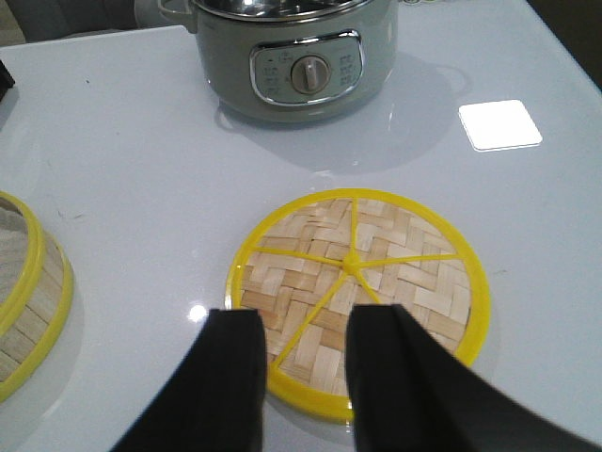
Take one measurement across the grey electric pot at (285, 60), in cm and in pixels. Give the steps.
Actual size ≈ 22.2 cm
Opposite edges: (202, 61), (393, 61)
Size in the image = 393 - 202 = 191 px
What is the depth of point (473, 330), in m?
0.359
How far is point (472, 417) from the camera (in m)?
0.071
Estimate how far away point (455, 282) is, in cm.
38.4
